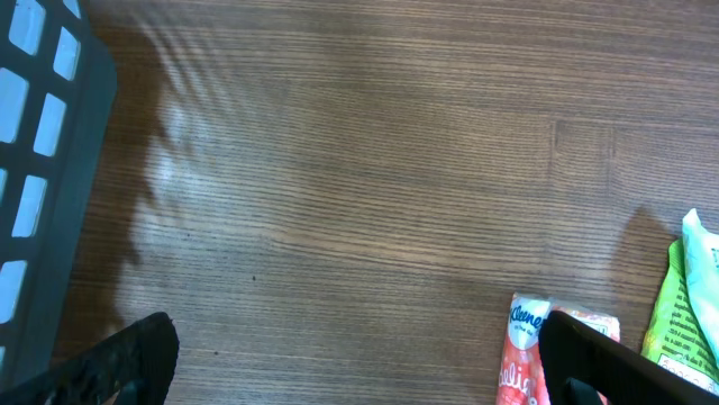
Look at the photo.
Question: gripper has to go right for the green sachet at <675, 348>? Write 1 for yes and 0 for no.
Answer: 1

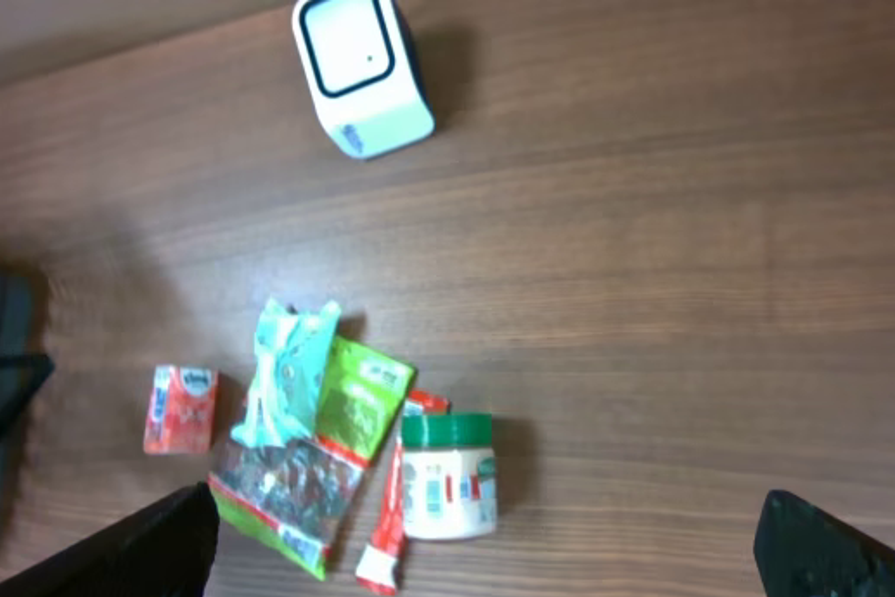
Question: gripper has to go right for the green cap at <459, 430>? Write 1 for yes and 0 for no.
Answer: 0

